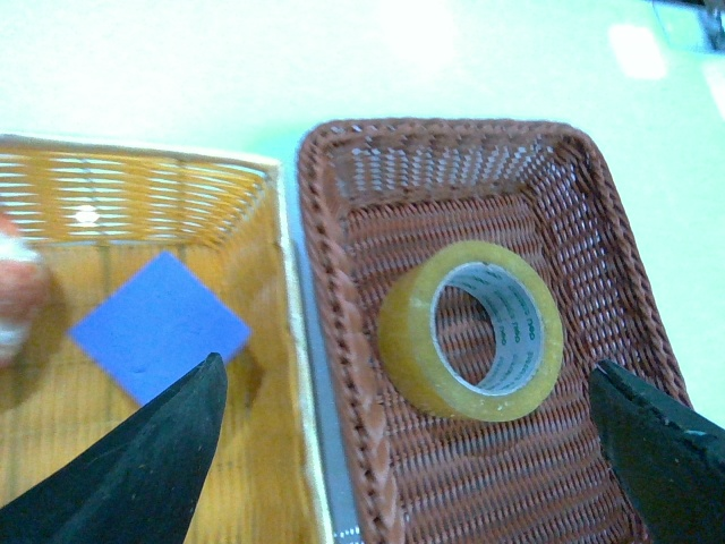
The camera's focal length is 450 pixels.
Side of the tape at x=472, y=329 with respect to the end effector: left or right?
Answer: right
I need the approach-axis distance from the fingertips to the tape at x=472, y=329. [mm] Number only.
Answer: 192
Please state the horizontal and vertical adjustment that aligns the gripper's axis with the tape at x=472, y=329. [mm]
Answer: right: 73, then down: 129
